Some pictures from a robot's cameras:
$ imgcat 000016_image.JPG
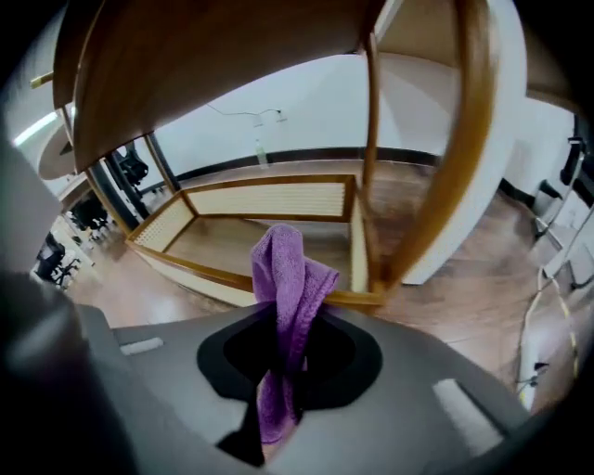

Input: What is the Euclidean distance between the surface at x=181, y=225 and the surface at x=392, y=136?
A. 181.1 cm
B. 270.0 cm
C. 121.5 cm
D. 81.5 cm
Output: C
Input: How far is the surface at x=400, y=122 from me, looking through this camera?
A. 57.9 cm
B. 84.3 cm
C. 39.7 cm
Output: A
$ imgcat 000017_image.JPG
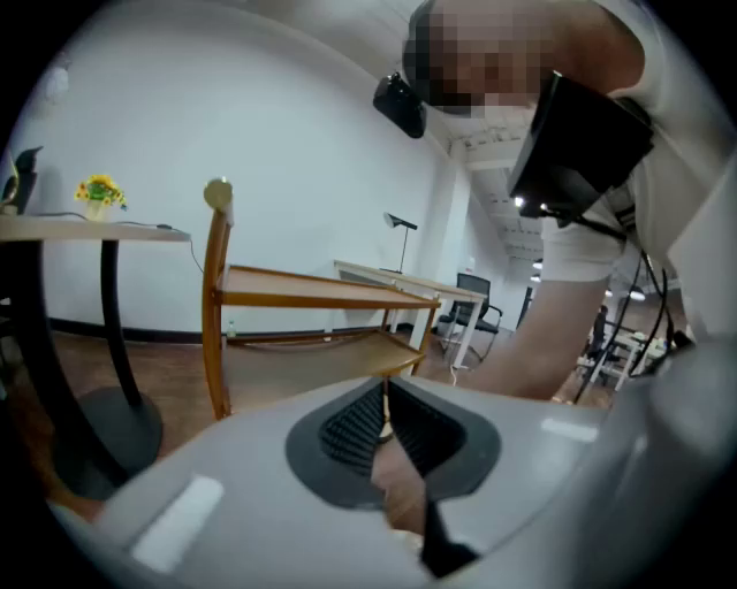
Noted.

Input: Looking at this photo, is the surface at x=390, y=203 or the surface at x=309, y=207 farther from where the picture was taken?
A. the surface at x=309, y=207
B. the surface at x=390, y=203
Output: B
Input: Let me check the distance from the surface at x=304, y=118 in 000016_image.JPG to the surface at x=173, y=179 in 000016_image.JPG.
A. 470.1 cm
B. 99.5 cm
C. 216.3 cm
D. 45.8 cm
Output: B
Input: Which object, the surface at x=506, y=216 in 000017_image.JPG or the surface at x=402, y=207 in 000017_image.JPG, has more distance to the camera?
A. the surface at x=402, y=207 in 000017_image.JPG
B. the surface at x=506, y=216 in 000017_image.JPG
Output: B
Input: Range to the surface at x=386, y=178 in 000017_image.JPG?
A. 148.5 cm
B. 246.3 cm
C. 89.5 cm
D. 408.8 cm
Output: A
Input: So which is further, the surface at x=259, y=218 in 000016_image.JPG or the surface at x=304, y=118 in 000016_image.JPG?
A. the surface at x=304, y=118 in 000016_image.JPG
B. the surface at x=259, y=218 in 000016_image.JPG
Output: A
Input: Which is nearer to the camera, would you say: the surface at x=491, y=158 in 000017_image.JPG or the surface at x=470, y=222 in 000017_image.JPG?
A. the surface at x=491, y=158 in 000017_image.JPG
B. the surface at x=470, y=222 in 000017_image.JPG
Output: A
